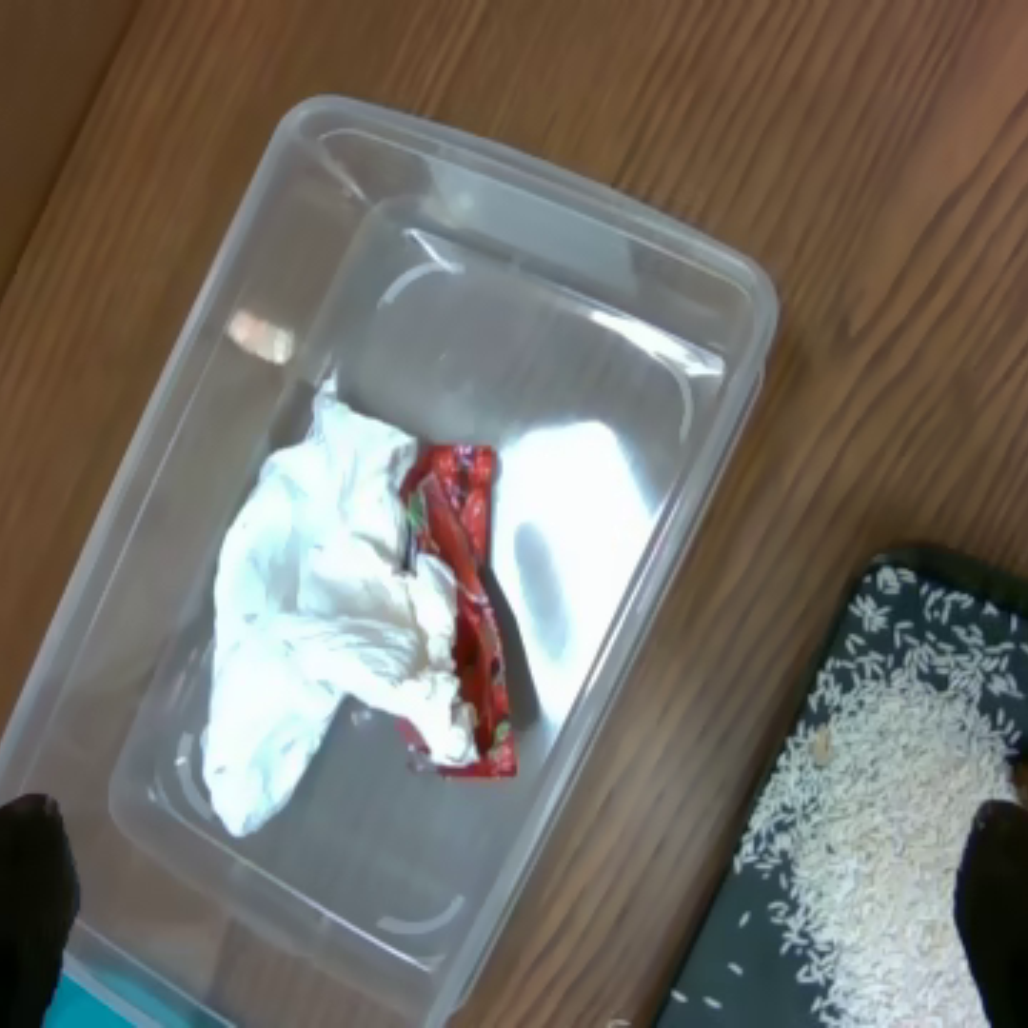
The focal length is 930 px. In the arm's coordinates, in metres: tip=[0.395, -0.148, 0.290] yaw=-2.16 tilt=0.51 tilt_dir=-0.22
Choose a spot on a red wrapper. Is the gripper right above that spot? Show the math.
Red wrapper: pixel (446, 489)
Where the gripper would land: (653, 626)
Error right in the image ≈ -0.085 m
Error up in the image ≈ 0.056 m
Image right, in the arm's axes = (cos(yaw), sin(yaw)) = (cos(-2.16), sin(-2.16)) = (-0.556, -0.831)
Image up, in the arm's axes = (-sin(yaw), cos(yaw)) = (0.831, -0.556)
Move = error right × image right + error up × image up = -0.085 × (-0.556, -0.831) + 0.056 × (0.831, -0.556) = (0.094, 0.039) m
Target = tip + move = (0.395, -0.148) + (0.094, 0.039) = (0.489, -0.109) m
Length of the move = √(0.094² + 0.039²) = 0.102 m
Lined up (within 0.02 m)? 0.102 ≥ 0.02, so no
